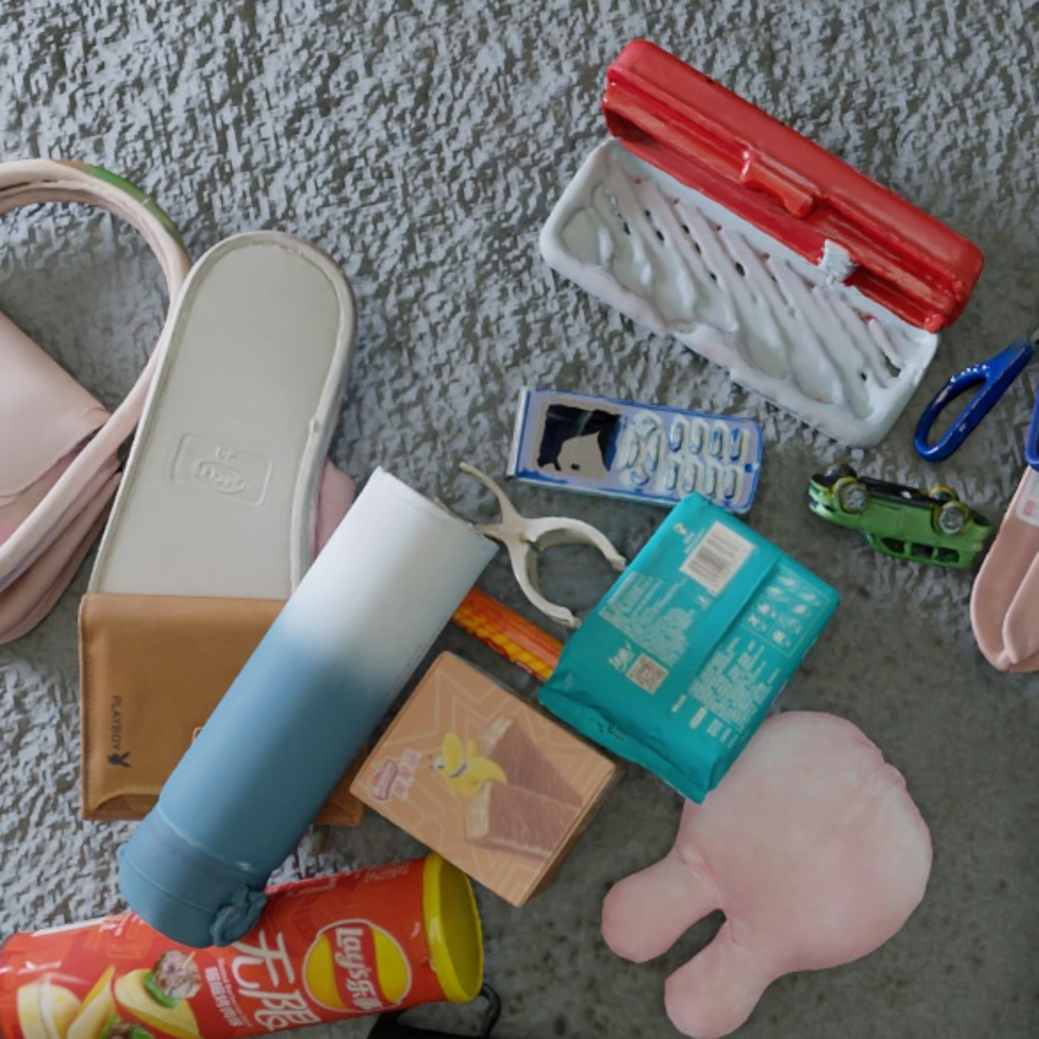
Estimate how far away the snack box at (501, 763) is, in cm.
75.7
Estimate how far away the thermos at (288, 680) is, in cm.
71.1
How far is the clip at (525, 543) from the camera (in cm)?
79.9
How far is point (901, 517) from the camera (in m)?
0.772
